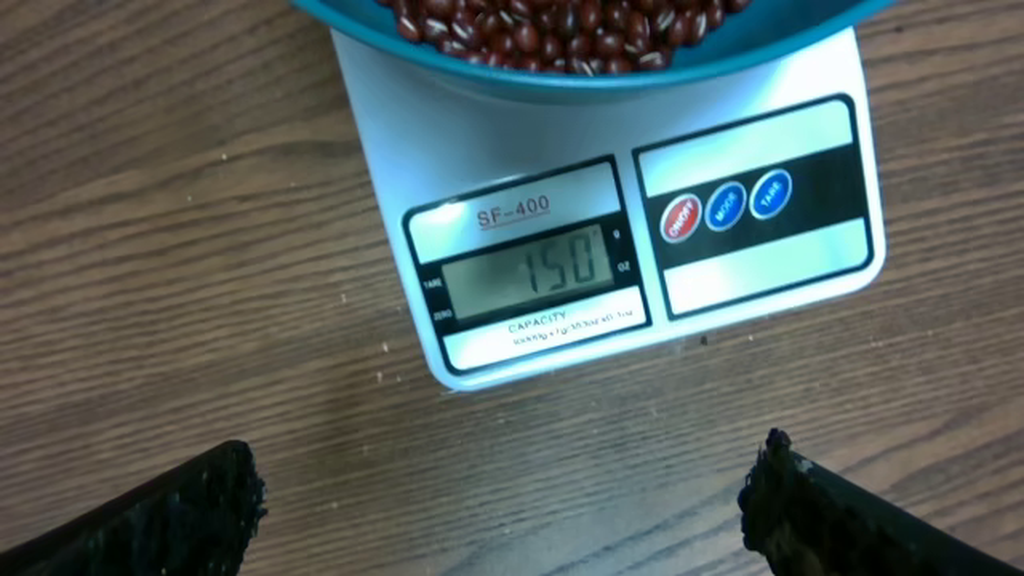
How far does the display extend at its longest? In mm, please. 51
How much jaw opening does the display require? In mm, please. 18
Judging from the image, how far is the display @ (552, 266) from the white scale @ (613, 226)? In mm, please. 23
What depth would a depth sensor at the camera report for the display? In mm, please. 164
